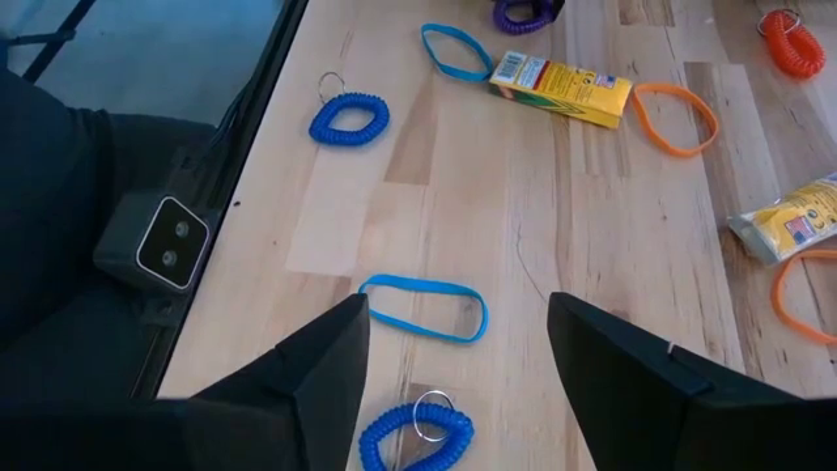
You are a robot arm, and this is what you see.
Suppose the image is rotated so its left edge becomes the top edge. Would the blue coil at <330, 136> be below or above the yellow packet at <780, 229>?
above

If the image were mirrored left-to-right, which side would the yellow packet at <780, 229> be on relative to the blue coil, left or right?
left

